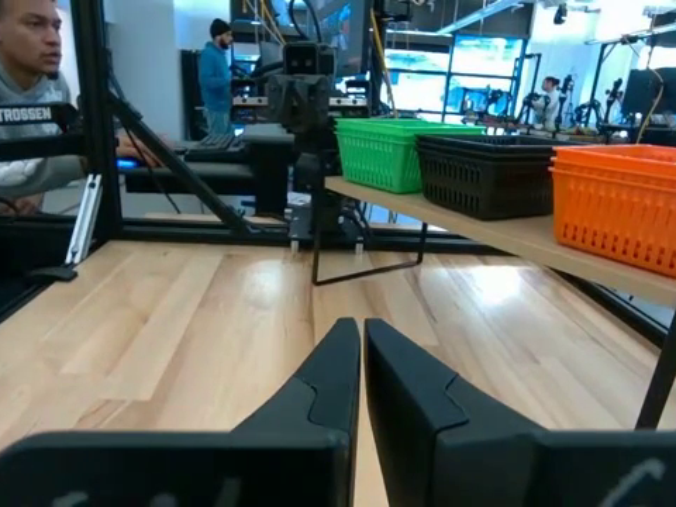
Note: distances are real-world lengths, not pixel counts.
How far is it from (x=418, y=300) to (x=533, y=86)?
4332 millimetres

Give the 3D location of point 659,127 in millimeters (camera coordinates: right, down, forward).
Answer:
(2513, -985, 3636)

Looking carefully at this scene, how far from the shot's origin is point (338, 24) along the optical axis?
1.099m

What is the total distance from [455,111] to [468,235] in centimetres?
422.5

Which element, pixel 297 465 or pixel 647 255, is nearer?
pixel 297 465

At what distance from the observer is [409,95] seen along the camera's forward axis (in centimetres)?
426.4

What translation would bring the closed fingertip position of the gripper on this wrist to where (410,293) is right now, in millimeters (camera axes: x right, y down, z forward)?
(91, 35, 514)

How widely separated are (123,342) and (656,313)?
620 mm

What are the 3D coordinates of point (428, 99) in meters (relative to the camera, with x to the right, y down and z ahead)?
(0.842, -1.436, 4.287)

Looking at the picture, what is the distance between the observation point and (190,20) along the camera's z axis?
4.330 m

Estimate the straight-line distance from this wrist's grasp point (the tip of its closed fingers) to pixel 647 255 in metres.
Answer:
0.278

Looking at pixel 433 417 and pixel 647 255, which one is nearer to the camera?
pixel 433 417

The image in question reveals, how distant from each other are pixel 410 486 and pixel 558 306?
0.617 m

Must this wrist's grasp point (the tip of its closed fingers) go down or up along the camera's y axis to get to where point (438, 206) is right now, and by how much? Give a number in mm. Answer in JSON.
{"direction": "up", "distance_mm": 66}

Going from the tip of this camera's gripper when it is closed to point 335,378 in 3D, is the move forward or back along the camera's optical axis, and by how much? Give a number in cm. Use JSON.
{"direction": "back", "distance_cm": 3.7}

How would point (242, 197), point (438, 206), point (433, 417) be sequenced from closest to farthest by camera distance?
point (433, 417) < point (438, 206) < point (242, 197)

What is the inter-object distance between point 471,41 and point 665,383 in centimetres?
451.9

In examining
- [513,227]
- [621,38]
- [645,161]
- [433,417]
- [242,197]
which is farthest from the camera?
[621,38]

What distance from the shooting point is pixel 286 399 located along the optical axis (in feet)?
0.214

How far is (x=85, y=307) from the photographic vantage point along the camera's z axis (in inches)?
20.30

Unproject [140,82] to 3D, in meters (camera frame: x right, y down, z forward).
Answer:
(-1.954, -1.689, 4.424)

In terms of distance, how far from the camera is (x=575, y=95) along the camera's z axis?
431.1 centimetres

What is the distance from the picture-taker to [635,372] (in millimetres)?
472

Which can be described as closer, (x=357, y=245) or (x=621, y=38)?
(x=357, y=245)

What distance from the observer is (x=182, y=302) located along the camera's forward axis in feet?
1.804

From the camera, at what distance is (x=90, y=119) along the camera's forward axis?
27.05 inches

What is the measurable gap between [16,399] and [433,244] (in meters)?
0.630
